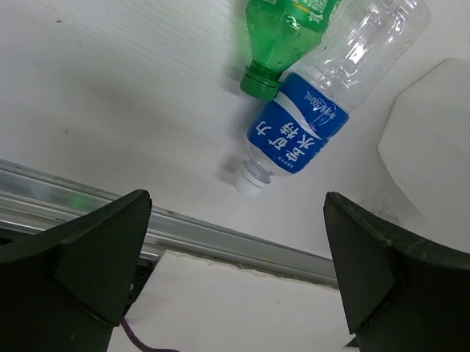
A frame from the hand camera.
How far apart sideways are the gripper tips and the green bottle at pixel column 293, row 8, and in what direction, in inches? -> right by 1.4 inches
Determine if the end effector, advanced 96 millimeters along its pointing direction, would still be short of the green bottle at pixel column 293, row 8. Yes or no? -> yes
